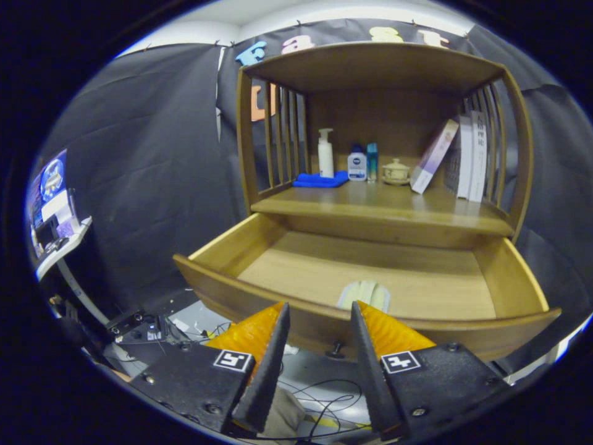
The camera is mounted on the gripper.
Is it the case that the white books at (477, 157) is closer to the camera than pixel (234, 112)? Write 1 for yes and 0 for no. 1
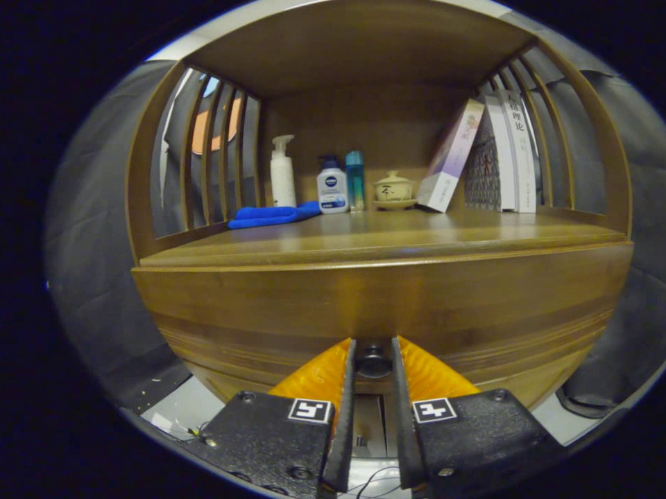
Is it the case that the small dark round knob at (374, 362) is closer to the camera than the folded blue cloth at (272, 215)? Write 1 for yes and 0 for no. 1
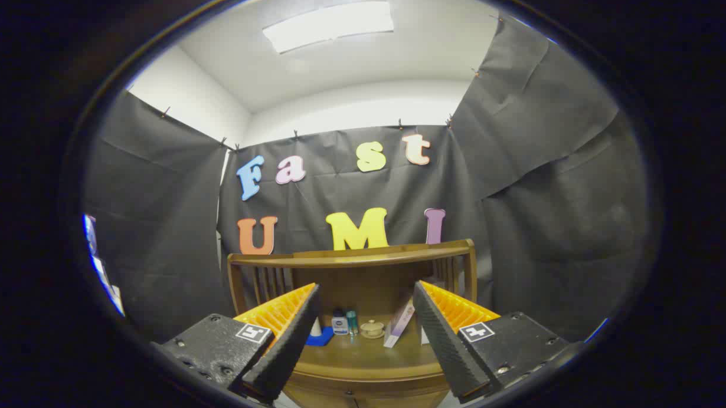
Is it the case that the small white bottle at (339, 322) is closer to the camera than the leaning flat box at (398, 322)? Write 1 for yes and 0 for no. 0
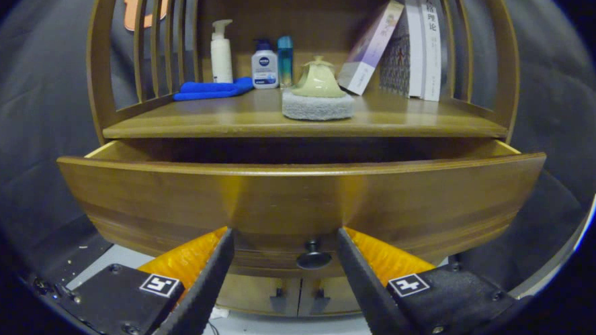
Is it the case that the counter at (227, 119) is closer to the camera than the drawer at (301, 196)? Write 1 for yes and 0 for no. 0
